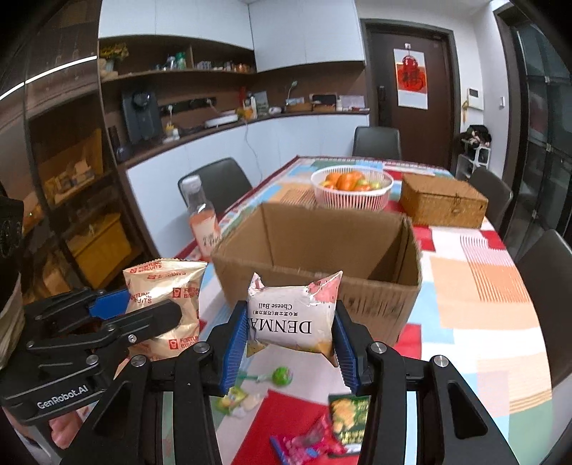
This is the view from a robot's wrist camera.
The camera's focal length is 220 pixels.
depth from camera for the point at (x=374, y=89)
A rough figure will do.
The depth of the point at (x=374, y=89) is 67 inches.
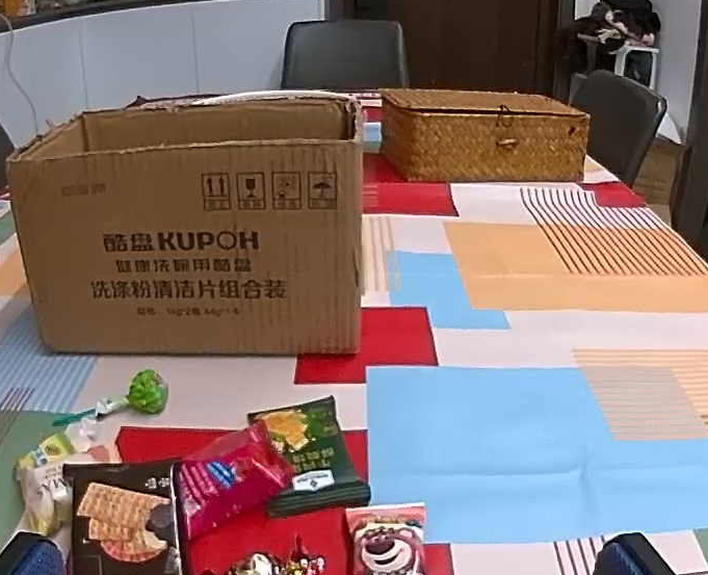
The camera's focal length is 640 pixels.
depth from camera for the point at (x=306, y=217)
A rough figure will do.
The depth of the point at (x=306, y=217) is 15 inches.
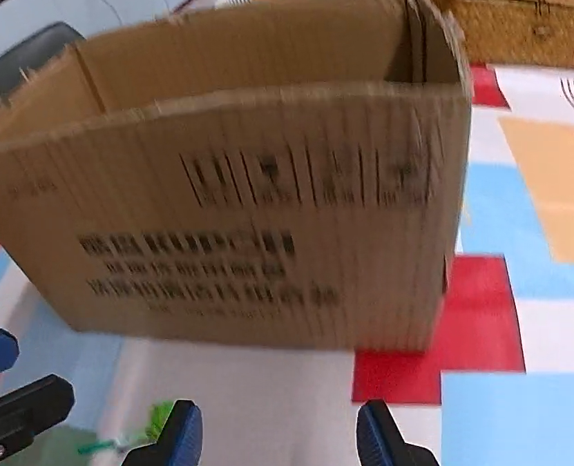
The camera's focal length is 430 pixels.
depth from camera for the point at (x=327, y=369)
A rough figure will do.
The depth of the point at (x=327, y=369) is 9 inches.
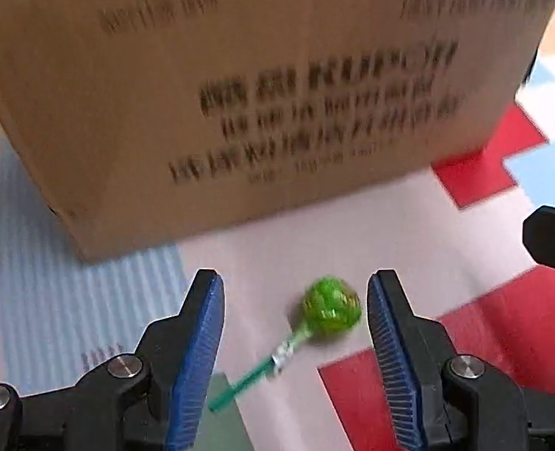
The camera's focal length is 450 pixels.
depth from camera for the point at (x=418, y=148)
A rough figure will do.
The depth of the point at (x=418, y=148) is 9 inches.
